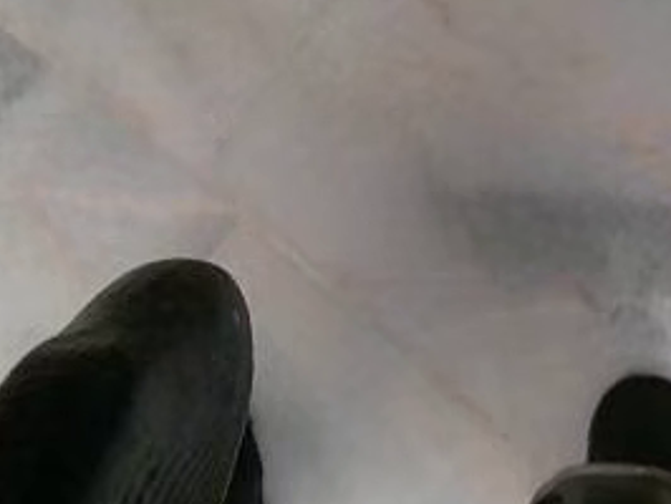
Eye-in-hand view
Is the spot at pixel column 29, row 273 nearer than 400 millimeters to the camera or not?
no

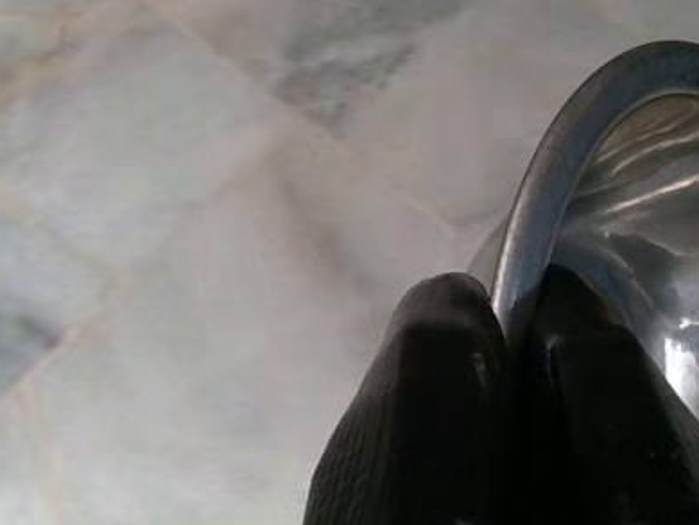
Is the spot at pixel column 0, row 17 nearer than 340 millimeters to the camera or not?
no

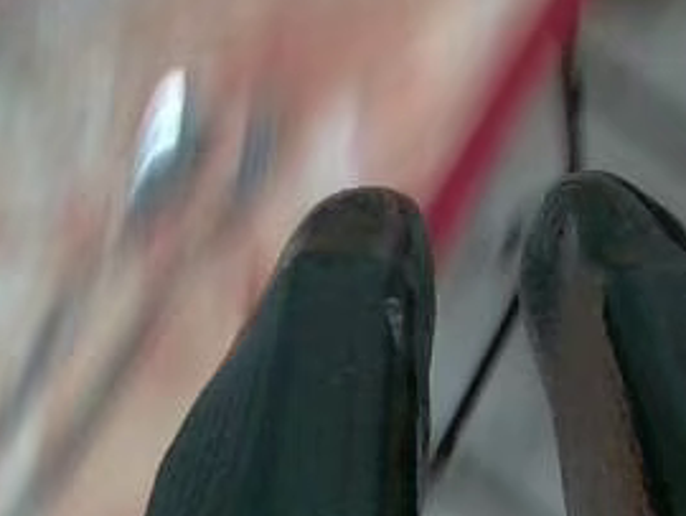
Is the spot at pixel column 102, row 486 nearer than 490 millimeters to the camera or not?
yes

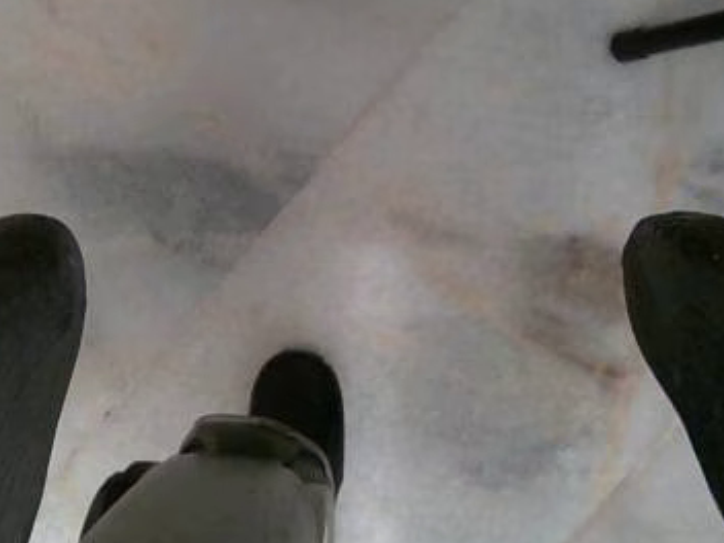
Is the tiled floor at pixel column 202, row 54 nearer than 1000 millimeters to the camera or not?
yes

